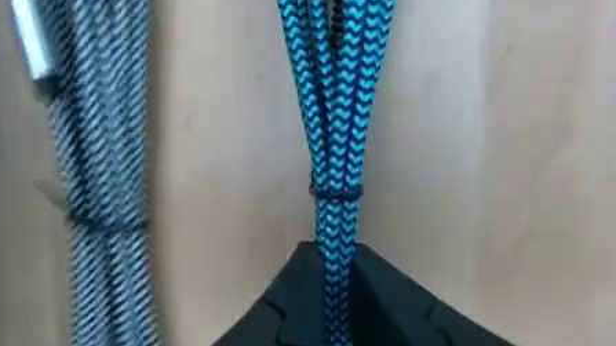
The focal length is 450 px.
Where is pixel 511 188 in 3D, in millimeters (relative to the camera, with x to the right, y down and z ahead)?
(46, 3, 102)

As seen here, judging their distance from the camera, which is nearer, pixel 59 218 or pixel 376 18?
pixel 376 18

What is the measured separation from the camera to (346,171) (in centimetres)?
9.5

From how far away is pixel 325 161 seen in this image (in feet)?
0.314

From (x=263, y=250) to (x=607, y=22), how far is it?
9.1 centimetres

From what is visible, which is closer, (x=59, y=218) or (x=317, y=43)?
(x=317, y=43)

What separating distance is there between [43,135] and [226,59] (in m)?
0.053

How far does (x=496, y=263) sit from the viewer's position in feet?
0.343

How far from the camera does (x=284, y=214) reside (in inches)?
4.26

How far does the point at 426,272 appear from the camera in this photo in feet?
0.349

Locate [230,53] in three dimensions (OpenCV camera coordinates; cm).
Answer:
(-1.8, -2.8, 10.6)

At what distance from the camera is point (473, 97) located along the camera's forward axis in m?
0.101

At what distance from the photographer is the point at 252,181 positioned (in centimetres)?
10.8

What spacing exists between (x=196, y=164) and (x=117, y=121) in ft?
0.069

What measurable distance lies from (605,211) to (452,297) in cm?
3.8

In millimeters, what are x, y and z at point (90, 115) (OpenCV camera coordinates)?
(-51, -14, 103)

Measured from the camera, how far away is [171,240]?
11.2cm

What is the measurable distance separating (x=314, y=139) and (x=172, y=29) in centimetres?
4.5

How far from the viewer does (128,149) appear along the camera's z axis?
0.106 m

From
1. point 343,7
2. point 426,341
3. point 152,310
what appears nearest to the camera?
point 426,341

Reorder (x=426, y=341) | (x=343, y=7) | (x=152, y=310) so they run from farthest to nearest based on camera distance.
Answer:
(x=152, y=310) → (x=343, y=7) → (x=426, y=341)

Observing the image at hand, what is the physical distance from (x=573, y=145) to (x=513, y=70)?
0.83 inches
